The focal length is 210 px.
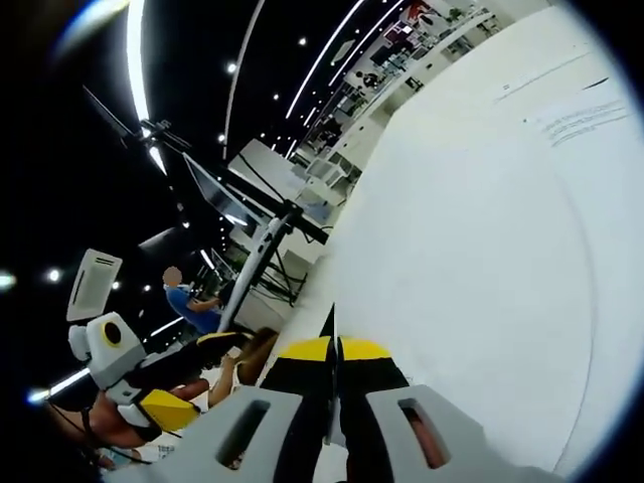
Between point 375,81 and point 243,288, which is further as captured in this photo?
point 375,81

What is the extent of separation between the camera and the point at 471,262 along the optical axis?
0.135m

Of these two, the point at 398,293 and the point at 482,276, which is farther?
the point at 398,293

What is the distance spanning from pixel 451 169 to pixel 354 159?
2.630 metres

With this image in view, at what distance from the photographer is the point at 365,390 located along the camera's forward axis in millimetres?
61

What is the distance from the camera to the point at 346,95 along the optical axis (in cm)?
446.1

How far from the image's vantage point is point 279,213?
1.798 ft

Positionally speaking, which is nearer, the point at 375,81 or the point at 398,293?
the point at 398,293

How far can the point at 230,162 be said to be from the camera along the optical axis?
4.092 metres

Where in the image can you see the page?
(586, 123)

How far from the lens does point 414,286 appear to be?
0.588 feet

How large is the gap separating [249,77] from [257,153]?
1.866 m

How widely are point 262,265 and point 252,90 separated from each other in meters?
4.232

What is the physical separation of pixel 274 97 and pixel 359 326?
513.0 centimetres

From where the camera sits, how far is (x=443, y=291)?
14.5cm

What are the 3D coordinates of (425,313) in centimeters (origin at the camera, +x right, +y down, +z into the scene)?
(7.4, 5.2, 14.9)

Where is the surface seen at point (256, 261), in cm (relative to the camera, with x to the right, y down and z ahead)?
(-13.8, 2.8, 38.1)

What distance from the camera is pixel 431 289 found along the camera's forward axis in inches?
6.22
